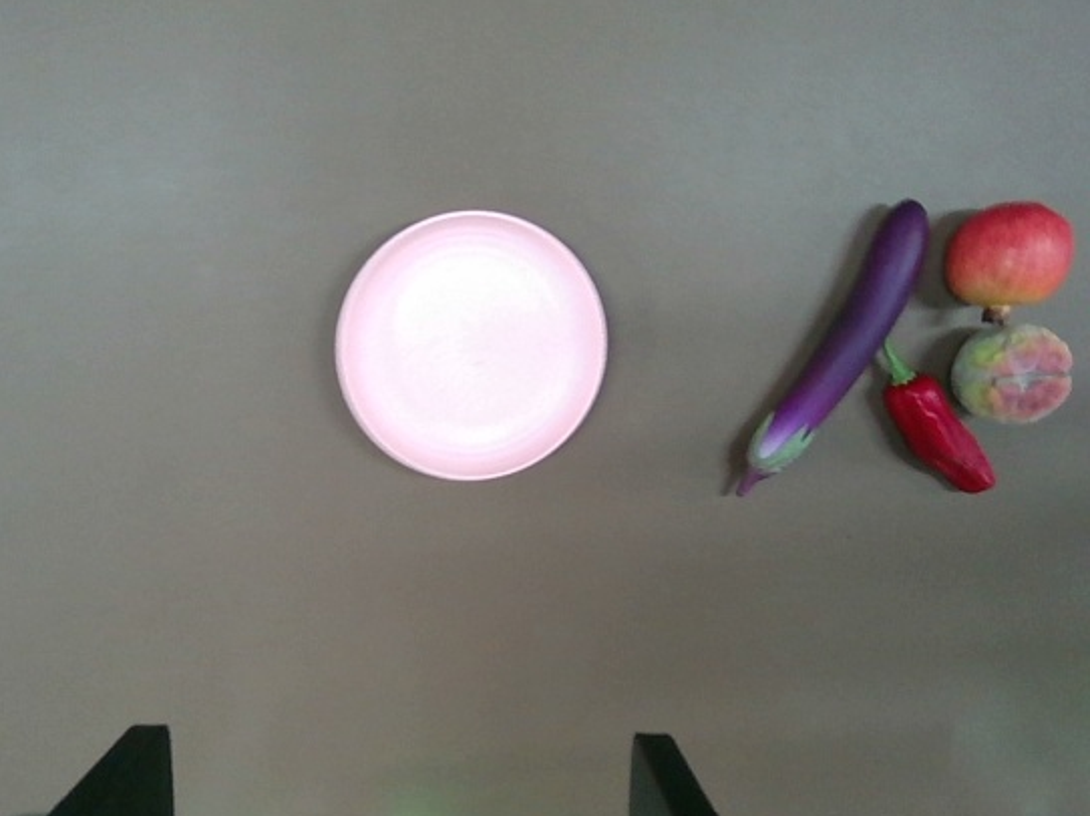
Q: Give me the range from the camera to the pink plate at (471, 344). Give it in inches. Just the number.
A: 23.4
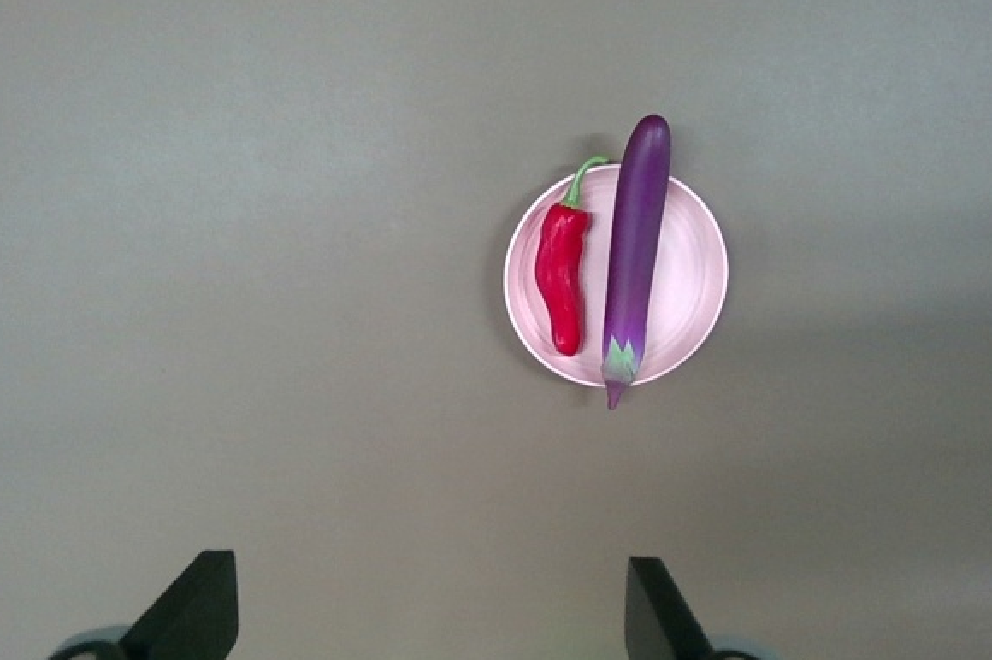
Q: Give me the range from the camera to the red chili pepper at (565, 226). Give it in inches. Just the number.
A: 21.9
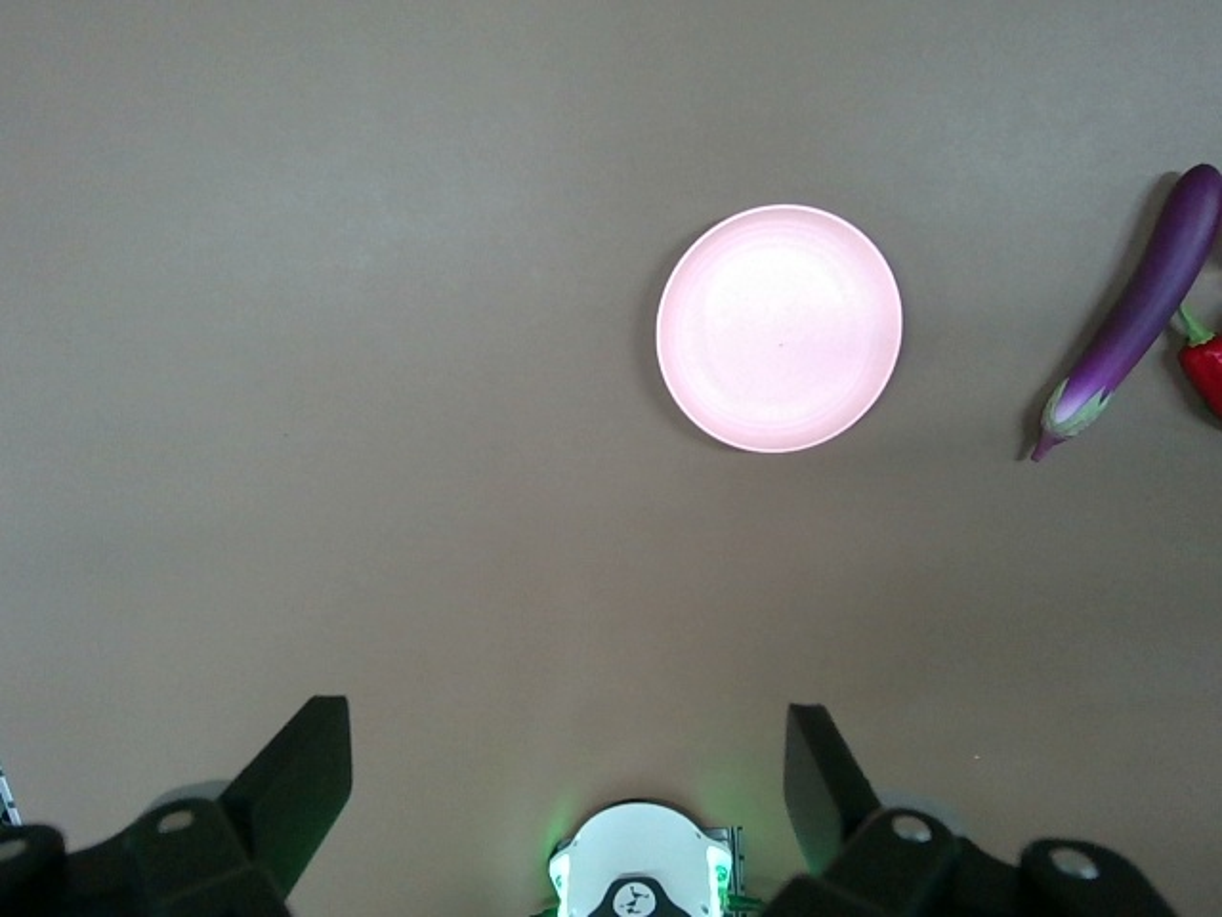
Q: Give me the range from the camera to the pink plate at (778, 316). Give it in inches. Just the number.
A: 24.2
